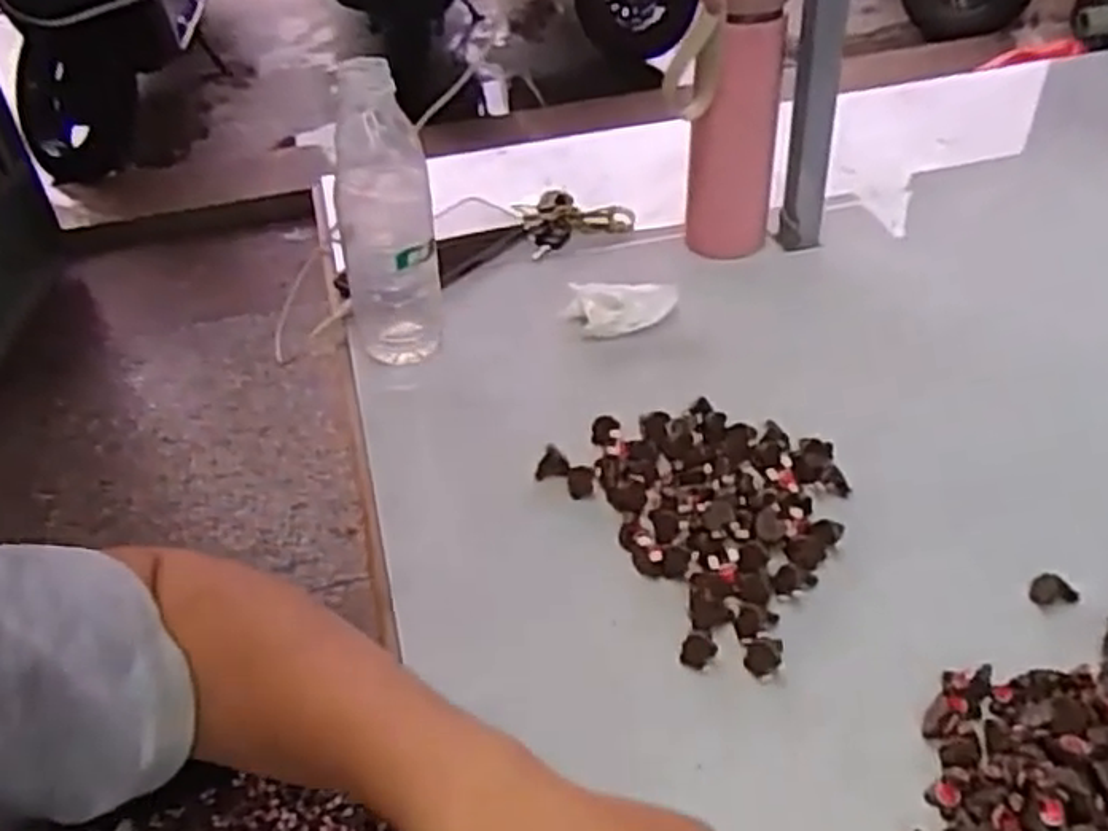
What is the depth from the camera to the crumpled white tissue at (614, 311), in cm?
76.3
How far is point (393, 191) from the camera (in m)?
0.67
